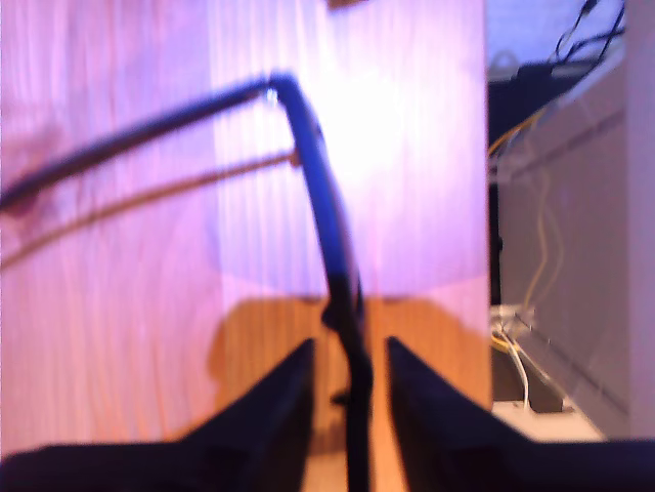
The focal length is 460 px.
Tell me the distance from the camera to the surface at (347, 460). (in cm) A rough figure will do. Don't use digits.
fifteen centimetres
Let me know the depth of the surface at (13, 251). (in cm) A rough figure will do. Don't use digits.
sixteen centimetres
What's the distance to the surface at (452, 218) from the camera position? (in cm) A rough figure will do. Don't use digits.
fifteen centimetres
